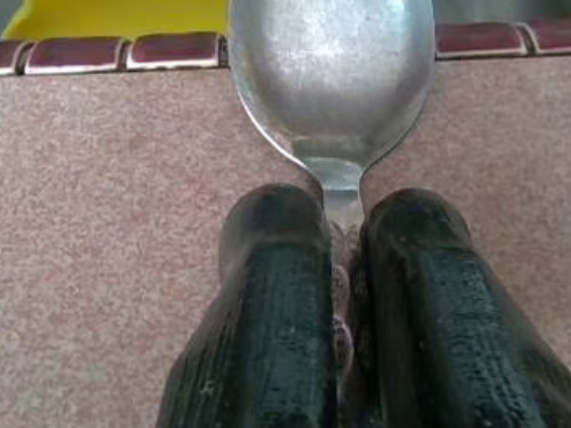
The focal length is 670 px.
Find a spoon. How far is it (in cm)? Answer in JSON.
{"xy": [332, 31], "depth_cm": 12.1}
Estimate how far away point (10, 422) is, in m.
0.092
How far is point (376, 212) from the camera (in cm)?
10.2
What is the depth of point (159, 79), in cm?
12.0
